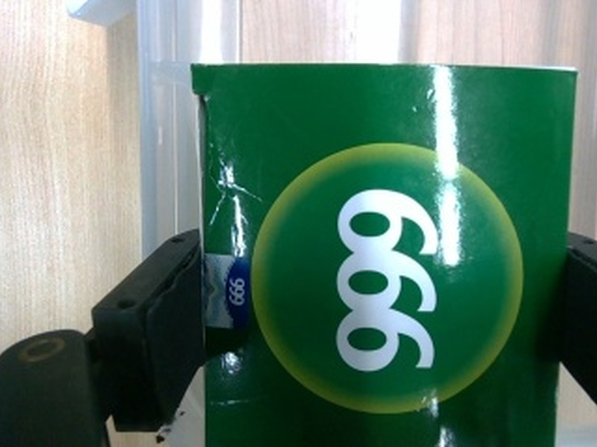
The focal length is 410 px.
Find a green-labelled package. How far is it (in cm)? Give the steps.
Position in the image: (387, 168)
Edge pixels: (204, 256), (564, 256)
Span in pixels = 564 - 204 = 360 px
Actual span ~ 7.1 cm
Distance from the camera = focal length * actual span / span in pixels = 410 * 7.1 / 360 = 8.1 cm
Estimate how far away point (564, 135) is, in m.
0.077
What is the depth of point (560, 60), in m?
0.198
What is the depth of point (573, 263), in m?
0.079
